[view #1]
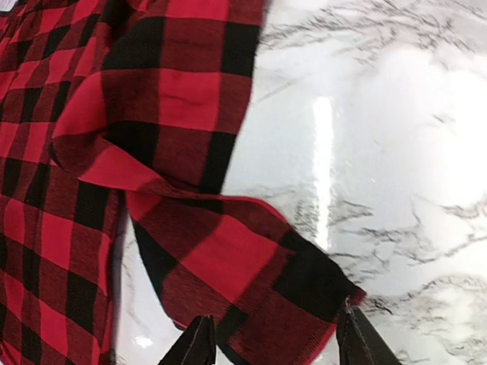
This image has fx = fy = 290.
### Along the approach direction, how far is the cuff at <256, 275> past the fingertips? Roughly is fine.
Roughly 4 centimeters

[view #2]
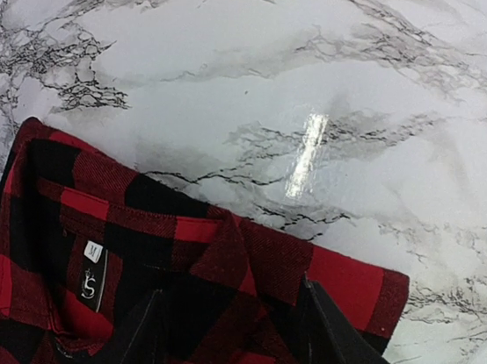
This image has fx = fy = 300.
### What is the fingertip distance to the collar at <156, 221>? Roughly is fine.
Roughly 5 centimeters

